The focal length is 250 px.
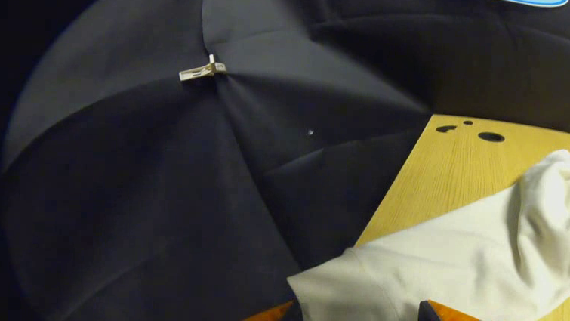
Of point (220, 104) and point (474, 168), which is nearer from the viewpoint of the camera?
point (474, 168)

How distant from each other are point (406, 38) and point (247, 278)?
2.244 feet

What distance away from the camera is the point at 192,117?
1.495ft

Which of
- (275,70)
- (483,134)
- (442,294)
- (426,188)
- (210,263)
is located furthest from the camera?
(275,70)

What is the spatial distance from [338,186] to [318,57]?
354 mm

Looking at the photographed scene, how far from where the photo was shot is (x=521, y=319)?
0.068 meters

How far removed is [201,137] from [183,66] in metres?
0.173

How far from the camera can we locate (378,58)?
18.73 inches

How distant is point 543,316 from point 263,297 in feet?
1.826

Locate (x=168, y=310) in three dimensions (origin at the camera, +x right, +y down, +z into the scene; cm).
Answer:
(-27.2, 31.4, 36.8)

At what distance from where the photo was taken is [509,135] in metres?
0.326

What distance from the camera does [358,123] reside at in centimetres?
54.6

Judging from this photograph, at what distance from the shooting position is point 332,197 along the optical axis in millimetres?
580

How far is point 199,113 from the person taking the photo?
466 millimetres

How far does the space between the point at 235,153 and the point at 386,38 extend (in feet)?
1.389

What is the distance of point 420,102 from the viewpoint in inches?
20.00

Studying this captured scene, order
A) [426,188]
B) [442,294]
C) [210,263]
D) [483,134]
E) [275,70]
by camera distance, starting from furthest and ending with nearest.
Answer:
[275,70]
[210,263]
[483,134]
[426,188]
[442,294]

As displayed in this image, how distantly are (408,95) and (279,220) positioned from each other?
1.518 ft

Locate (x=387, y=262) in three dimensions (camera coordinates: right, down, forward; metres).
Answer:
(0.074, 0.086, 0.153)

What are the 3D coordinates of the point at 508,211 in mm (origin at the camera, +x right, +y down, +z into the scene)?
(226, 51, 165)

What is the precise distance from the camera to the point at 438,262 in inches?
5.70

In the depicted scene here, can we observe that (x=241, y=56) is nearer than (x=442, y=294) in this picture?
No
